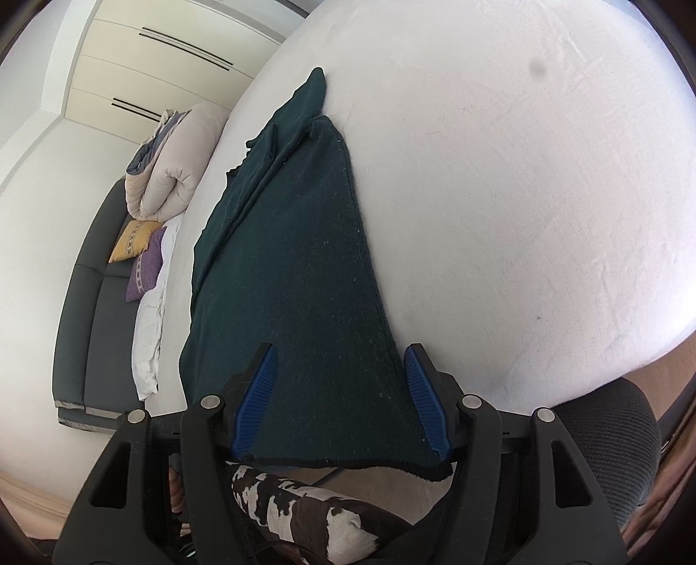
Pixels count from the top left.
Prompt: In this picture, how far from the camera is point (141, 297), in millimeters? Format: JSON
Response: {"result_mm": 1570}

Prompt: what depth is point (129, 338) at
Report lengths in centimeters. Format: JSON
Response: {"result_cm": 150.3}

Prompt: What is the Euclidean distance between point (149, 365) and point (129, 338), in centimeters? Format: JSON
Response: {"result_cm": 72.4}

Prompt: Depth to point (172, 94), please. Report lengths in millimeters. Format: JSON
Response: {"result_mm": 1528}

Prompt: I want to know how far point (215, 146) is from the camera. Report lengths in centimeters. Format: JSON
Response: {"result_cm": 138.8}

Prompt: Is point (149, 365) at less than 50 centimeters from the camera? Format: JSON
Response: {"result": false}

